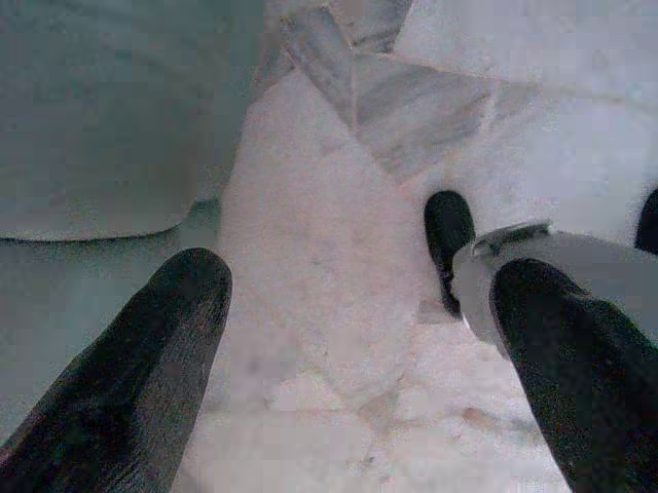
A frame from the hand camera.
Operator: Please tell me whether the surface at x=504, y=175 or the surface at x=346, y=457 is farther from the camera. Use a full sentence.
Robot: Of the surface at x=504, y=175 and the surface at x=346, y=457, the more remote from the camera is the surface at x=346, y=457.
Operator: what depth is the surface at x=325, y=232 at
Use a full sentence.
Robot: From the viewpoint of this photo, the surface at x=325, y=232 is 65.8 cm away.
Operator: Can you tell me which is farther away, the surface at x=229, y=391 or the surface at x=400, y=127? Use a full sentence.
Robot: Checking the surface at x=229, y=391 against the surface at x=400, y=127, the farther from the camera turns out to be the surface at x=229, y=391.
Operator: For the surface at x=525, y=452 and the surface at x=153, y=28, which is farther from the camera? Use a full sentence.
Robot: Out of the surface at x=525, y=452 and the surface at x=153, y=28, the one further from the camera is the surface at x=525, y=452.
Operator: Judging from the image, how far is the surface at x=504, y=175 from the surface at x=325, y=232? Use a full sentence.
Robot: Measured in 3D, the distance from the surface at x=504, y=175 to the surface at x=325, y=232 is 27.9 cm.
